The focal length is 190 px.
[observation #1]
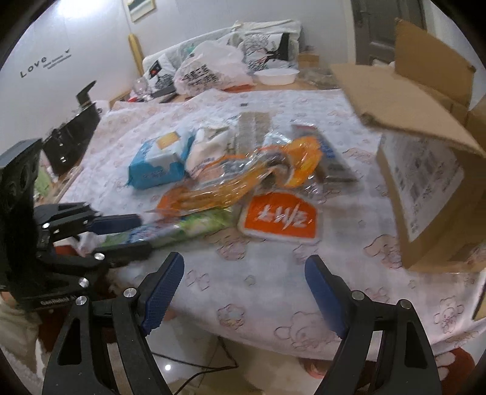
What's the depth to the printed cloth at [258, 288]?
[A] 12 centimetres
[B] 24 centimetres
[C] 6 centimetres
[A]

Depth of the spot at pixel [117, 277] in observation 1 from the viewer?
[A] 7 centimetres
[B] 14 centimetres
[B]

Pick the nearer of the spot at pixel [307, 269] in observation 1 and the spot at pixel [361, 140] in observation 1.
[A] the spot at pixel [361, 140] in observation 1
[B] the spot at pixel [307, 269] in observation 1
[B]

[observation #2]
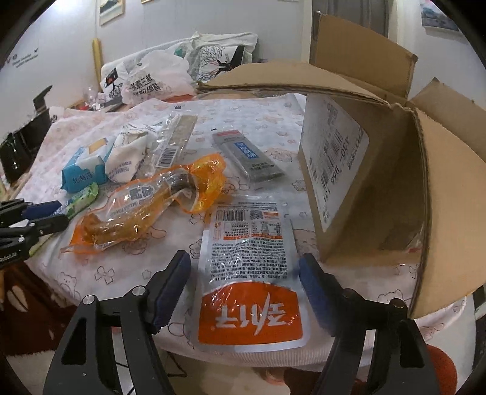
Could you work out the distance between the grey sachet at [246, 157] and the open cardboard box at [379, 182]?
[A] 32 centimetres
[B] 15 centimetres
[B]

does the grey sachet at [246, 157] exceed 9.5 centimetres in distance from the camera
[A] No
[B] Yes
[B]

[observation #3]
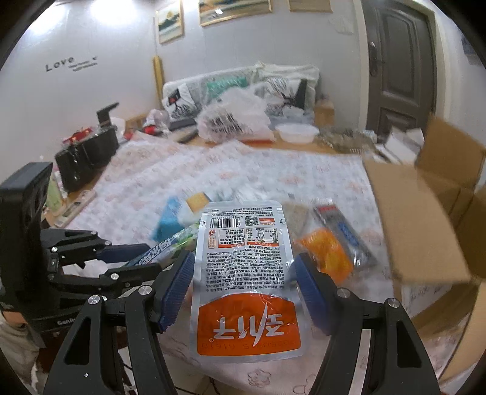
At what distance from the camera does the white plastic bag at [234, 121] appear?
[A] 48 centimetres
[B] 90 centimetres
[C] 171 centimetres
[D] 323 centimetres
[A]

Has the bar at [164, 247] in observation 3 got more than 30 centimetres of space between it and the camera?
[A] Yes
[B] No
[B]

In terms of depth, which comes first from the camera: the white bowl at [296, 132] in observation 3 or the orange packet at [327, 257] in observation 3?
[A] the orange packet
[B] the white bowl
[A]

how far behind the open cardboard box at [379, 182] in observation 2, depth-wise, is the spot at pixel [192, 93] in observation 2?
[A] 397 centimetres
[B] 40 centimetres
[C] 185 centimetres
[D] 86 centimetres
[B]

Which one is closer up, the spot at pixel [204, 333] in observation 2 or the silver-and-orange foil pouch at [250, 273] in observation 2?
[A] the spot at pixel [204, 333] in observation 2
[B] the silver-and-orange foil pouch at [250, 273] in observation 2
[A]

